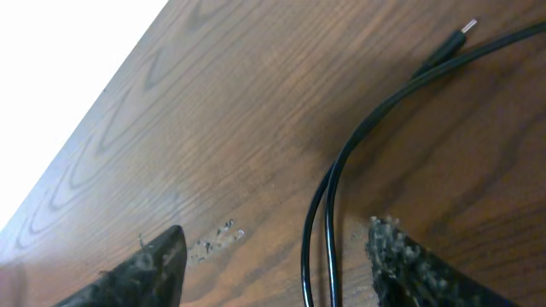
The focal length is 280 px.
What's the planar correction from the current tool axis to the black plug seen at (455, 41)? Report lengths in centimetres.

8.6 cm right and 6.5 cm up

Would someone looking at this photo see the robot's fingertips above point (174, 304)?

Yes

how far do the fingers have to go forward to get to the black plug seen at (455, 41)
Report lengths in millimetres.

Approximately 67 mm

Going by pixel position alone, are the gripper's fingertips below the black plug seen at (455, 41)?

Yes

